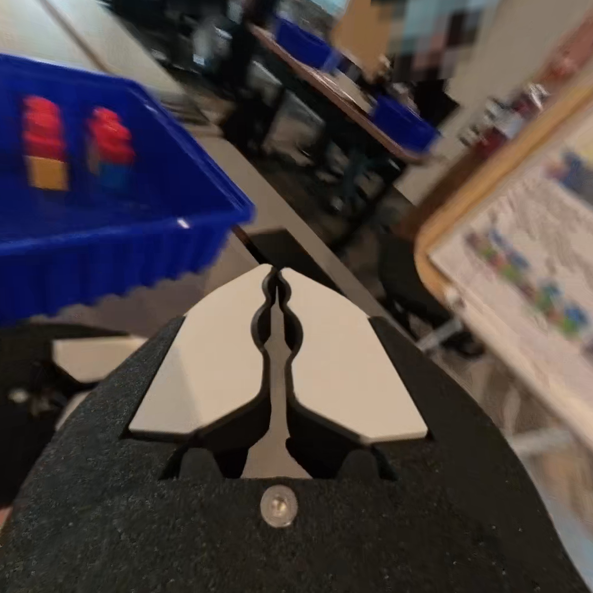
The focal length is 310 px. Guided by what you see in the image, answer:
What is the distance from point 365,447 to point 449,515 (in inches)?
0.66

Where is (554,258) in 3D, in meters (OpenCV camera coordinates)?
(0.228, -0.035, 0.291)

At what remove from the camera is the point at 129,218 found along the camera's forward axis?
38.1 cm

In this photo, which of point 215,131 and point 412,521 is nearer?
point 412,521

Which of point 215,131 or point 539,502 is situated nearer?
point 539,502

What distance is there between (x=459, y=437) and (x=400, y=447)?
13 millimetres

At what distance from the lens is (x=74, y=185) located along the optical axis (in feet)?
1.213

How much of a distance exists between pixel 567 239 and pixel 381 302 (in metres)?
1.682

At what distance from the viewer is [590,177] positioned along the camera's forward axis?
27.5 cm

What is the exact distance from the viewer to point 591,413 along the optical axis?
0.948 feet

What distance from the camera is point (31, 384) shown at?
14.8 centimetres

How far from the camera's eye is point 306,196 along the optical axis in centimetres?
243.7

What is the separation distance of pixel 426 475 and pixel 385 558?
0.018 m

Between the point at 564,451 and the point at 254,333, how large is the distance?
8.916 ft

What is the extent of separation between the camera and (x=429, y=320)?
4.250 ft

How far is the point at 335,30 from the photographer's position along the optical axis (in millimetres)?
1606

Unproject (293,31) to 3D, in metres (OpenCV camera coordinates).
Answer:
(-0.029, -1.429, 1.646)

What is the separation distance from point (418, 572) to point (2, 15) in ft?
2.992

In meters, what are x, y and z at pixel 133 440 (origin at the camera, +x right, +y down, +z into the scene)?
(-0.033, 0.029, 0.060)

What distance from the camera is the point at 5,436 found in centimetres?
12.8
